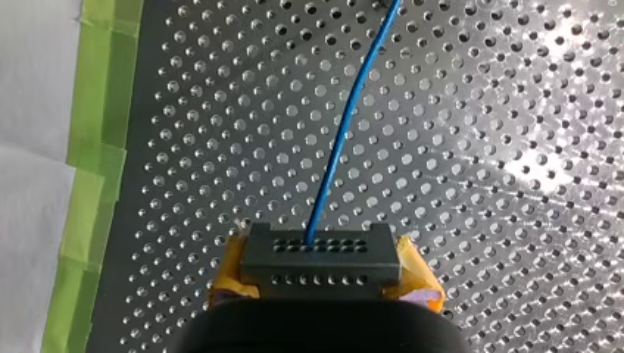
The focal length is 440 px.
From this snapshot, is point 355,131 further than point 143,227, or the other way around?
point 143,227

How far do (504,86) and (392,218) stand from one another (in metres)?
0.134

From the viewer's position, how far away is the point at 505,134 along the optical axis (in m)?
0.349

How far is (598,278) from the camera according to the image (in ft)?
1.170

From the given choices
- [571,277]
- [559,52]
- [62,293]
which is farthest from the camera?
[62,293]

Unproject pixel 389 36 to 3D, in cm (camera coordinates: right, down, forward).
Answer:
(5.9, -11.9, 34.6)

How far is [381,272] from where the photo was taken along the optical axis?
0.117 metres

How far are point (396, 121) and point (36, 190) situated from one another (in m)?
0.317

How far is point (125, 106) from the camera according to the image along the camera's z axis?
1.219 ft

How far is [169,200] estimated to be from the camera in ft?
1.242

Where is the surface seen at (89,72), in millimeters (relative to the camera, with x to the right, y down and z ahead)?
(-187, -97, 370)

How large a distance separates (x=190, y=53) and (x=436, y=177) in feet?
0.735

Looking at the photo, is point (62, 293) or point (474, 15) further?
point (62, 293)

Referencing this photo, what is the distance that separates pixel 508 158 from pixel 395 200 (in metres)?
0.094

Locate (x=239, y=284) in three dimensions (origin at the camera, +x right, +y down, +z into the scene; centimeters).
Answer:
(-2.0, 2.6, 11.9)

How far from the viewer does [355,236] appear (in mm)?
128

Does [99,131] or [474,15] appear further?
[99,131]

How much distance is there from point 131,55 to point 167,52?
3.0 cm

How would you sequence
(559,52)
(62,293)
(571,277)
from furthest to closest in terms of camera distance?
1. (62,293)
2. (571,277)
3. (559,52)

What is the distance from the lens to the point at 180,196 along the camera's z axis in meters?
0.377

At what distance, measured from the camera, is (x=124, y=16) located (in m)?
0.362

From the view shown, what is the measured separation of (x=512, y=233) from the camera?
358mm

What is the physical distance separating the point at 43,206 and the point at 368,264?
374 mm
